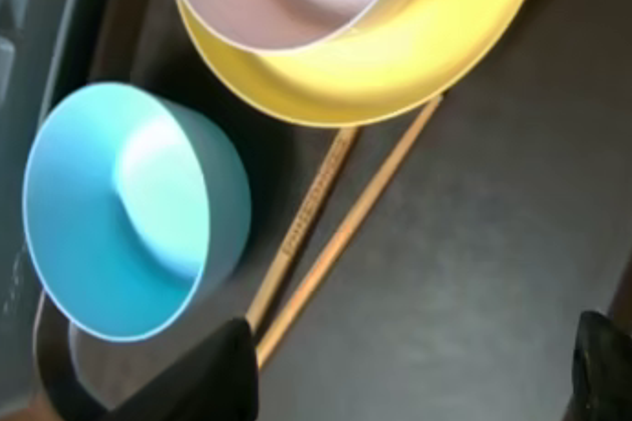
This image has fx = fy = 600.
The straight-line distance between the gripper tips and the round yellow plate at (348, 81) is 0.188 m.
The horizontal offset in the image from the tool tip to the light blue bowl at (138, 189) is 0.146 m to the left.
The approach depth from the fingertips to the light blue bowl at (138, 189) is about 0.212 m.
